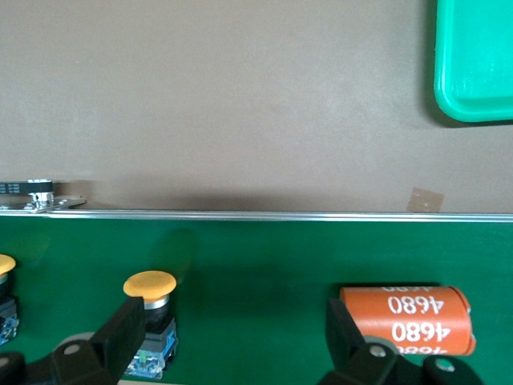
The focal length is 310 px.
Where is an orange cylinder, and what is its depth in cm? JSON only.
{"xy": [425, 320], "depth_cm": 21.0}
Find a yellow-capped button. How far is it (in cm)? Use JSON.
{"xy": [152, 285], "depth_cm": 23.5}
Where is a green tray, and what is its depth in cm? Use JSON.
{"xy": [474, 28], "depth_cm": 26.5}
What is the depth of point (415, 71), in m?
0.28
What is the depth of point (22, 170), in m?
0.33
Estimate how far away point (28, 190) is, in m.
0.29
